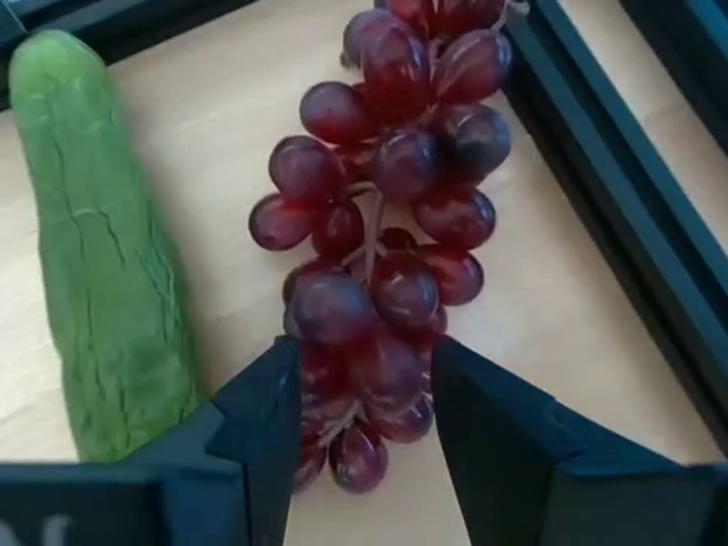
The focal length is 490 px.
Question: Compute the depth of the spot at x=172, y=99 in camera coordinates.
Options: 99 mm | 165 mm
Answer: 165 mm

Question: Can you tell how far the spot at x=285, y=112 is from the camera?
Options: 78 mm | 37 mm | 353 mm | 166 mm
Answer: 166 mm

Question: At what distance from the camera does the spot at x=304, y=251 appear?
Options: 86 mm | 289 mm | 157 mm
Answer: 157 mm

